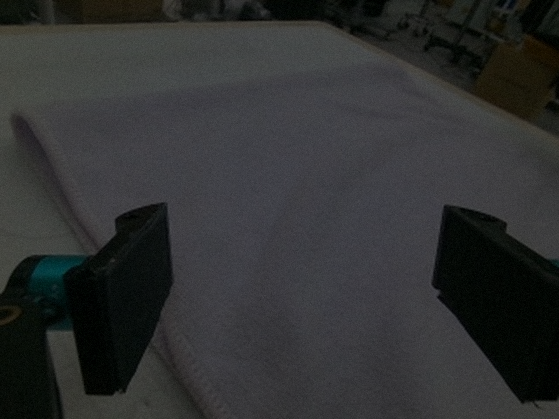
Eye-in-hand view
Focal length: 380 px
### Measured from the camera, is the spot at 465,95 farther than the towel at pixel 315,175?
Yes.

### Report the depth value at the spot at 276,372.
0.138 metres.

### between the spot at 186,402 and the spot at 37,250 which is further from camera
The spot at 37,250.

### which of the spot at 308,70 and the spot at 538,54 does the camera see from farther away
The spot at 538,54.

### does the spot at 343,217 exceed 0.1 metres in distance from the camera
Yes.

